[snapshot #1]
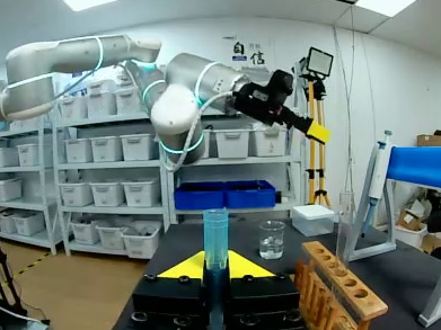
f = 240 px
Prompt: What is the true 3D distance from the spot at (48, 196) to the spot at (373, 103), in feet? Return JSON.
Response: {"value_ft": 14.0}

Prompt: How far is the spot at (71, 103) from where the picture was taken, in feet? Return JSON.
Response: {"value_ft": 6.3}

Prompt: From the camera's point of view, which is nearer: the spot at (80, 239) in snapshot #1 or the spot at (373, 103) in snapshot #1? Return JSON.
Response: {"value": "spot at (80, 239) in snapshot #1"}

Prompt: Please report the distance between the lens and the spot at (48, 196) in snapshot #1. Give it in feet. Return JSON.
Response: {"value_ft": 7.7}

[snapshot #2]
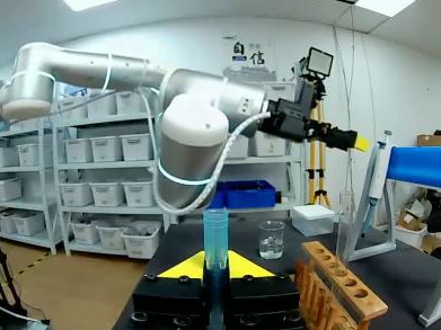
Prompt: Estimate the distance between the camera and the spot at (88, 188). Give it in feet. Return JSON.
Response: {"value_ft": 6.8}

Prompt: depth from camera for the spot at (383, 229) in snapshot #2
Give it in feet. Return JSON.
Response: {"value_ft": 7.6}

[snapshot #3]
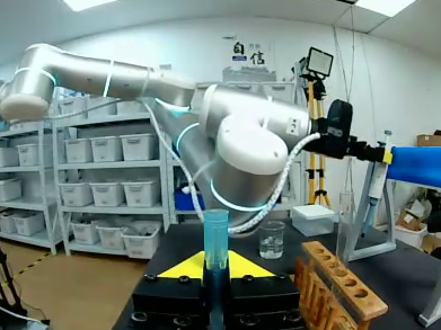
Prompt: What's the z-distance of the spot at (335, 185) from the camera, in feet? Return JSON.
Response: {"value_ft": 8.3}

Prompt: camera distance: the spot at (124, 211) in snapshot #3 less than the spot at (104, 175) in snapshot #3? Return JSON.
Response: {"value": true}

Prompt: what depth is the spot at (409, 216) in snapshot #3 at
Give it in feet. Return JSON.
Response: {"value_ft": 5.9}

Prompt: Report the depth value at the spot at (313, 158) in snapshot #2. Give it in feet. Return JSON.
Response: {"value_ft": 6.1}

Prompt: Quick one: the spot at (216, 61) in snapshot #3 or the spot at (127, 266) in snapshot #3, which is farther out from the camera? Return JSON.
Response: {"value": "spot at (216, 61) in snapshot #3"}

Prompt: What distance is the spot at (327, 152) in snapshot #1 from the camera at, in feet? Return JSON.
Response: {"value_ft": 8.3}

